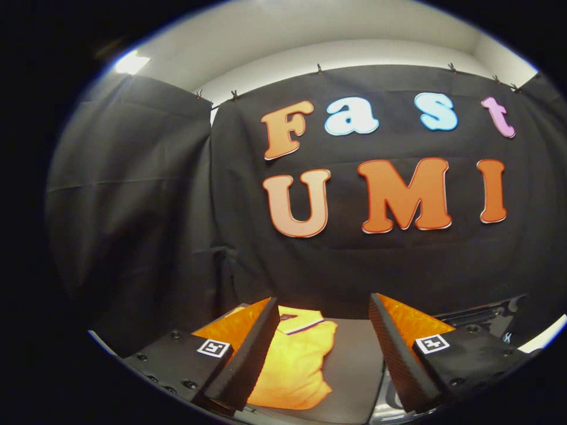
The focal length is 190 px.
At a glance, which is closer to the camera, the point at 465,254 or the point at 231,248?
the point at 465,254

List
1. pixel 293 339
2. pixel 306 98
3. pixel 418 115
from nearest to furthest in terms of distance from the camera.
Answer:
pixel 293 339 → pixel 418 115 → pixel 306 98

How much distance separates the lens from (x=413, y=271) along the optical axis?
1.983ft

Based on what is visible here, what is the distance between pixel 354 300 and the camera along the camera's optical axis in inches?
28.64

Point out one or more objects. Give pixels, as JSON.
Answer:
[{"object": "crumpled bright yellow cloth garment", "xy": [295, 366]}]

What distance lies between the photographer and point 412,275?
0.605 metres

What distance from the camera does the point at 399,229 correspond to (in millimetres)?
625

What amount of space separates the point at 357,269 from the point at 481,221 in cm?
60.7

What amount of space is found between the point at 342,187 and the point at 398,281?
20.25 inches

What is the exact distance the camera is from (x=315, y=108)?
0.761m

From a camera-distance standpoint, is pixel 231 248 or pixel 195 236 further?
pixel 231 248

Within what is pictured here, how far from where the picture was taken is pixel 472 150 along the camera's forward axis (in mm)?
450

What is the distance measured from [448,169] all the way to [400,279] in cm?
56.8

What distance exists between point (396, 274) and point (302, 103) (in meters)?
0.997

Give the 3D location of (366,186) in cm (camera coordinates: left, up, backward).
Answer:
(-31.4, 11.8, -67.4)

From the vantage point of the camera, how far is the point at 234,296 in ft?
3.034

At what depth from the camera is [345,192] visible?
0.711 metres

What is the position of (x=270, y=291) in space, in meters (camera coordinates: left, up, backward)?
(0.085, -0.472, -0.927)
